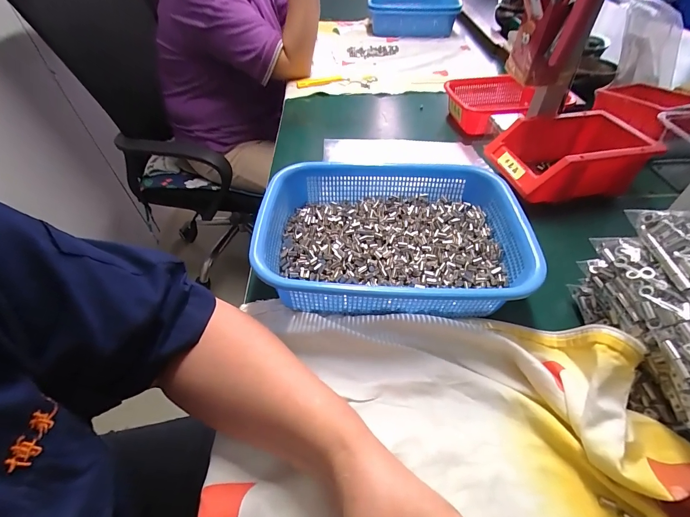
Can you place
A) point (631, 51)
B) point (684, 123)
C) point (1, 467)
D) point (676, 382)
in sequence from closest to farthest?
point (1, 467)
point (676, 382)
point (684, 123)
point (631, 51)

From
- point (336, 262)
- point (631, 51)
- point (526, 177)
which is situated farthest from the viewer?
point (631, 51)

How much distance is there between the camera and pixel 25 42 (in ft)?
2.988

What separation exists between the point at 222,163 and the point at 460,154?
2.015ft

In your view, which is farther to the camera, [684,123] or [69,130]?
[69,130]

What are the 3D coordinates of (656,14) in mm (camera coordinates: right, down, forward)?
(559, -438, 601)

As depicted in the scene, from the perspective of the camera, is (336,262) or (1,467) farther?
(336,262)

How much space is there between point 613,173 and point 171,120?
101.5cm

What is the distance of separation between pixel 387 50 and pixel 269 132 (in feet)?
1.444

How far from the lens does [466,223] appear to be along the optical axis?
1.374ft

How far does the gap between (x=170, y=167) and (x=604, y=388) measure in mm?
1202

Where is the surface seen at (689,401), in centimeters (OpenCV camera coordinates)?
(23.9, 9.9, 23.3)

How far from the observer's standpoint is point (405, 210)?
434mm

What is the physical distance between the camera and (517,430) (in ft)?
0.946

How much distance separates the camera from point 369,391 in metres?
0.310

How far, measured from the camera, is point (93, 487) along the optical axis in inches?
8.23

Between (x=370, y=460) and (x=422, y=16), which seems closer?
(x=370, y=460)

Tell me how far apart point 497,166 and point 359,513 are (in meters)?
0.493

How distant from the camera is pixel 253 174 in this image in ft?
3.632

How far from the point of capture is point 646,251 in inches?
11.50

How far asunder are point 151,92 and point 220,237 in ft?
2.172

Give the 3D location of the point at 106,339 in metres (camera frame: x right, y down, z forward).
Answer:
(-0.154, 0.053, 0.217)

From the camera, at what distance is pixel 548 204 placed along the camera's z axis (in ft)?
1.584
